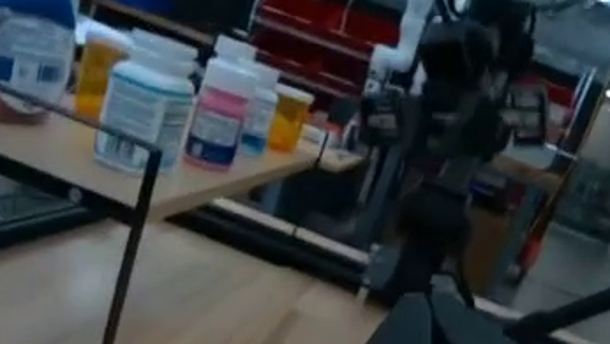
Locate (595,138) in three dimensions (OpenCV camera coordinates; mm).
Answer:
(2211, -263, 4140)

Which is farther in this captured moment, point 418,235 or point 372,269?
point 372,269

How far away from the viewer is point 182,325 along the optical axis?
1.658ft

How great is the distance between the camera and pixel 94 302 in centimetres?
50.0

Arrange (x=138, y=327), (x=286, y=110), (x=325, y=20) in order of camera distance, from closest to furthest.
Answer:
(x=138, y=327) → (x=286, y=110) → (x=325, y=20)

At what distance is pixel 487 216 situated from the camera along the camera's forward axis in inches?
100.62

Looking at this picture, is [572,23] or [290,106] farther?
[572,23]

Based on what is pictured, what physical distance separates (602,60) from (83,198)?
14.935ft

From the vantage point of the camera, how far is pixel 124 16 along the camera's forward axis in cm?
469.2

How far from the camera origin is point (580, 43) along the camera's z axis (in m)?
4.169

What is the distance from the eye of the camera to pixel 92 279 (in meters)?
0.538

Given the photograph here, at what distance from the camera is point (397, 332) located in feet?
0.271

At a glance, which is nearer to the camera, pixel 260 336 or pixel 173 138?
pixel 173 138

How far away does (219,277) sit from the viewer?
0.631 metres

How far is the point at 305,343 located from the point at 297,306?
80 mm

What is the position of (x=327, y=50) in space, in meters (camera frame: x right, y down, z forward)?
(0.168, -0.834, 4.063)

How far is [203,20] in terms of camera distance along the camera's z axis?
14.918 ft

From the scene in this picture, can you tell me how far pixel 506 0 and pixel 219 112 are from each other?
11.75 inches

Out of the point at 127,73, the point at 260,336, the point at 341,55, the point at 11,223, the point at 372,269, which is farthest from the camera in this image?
the point at 341,55

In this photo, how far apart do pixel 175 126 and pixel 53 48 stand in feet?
0.324

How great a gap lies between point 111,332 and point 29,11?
0.686 ft

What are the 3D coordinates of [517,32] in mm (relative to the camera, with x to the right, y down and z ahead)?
(211, -138, 556)

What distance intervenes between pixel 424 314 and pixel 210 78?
383mm
